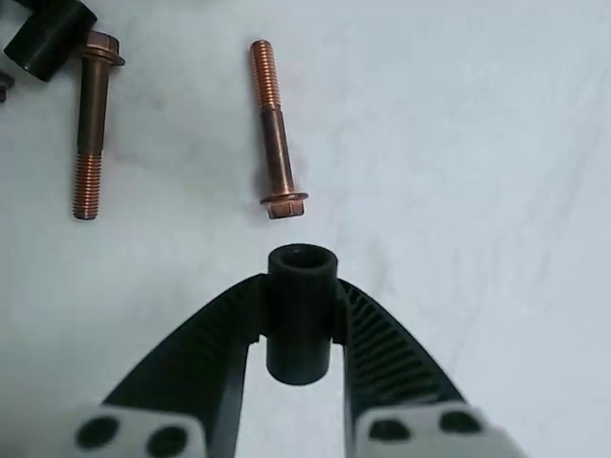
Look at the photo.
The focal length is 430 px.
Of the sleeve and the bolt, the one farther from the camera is the bolt.
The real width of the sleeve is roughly two centimetres.
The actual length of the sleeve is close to four centimetres.
